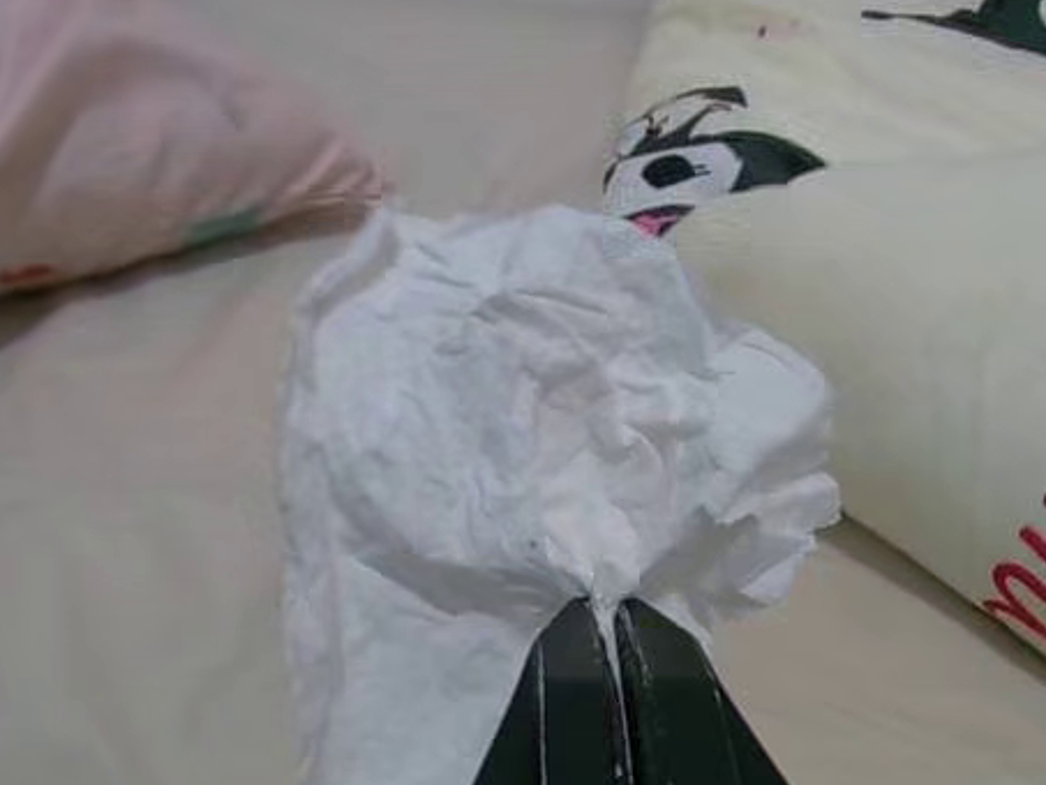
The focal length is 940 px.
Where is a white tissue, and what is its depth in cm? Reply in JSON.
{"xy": [525, 425], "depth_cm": 12.5}
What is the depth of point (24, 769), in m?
0.20
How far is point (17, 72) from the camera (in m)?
0.30
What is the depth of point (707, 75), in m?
0.46
